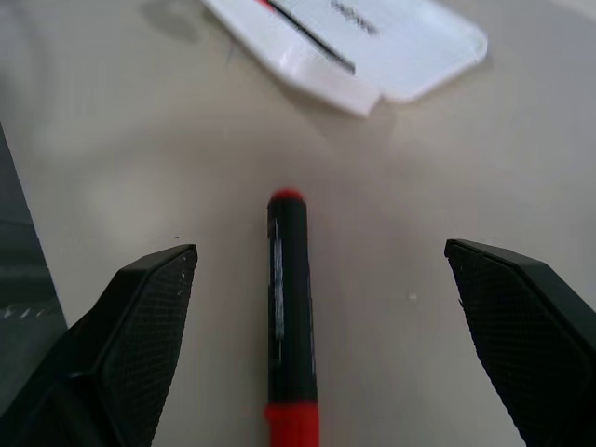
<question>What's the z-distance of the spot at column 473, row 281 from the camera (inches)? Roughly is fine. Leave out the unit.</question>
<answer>3</answer>
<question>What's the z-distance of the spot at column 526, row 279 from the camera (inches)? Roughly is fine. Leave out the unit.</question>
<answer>3</answer>
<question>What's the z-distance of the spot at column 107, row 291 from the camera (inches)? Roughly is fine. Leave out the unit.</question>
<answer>3</answer>
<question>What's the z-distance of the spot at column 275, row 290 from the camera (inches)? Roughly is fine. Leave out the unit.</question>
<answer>6</answer>
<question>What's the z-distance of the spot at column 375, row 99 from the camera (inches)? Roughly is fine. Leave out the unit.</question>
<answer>9</answer>
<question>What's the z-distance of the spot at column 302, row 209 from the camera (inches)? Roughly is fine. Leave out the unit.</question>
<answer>7</answer>
